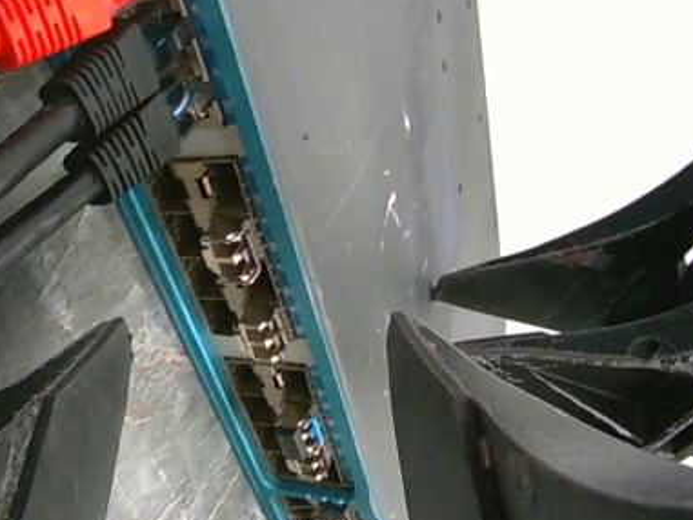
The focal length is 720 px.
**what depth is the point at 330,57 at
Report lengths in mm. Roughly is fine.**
about 185 mm

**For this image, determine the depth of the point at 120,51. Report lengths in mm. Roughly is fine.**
about 123 mm

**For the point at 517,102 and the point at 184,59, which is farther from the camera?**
the point at 517,102

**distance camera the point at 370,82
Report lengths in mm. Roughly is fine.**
about 220 mm

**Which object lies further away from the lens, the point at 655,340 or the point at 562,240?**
the point at 562,240

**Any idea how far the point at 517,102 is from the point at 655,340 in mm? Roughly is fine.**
about 317 mm

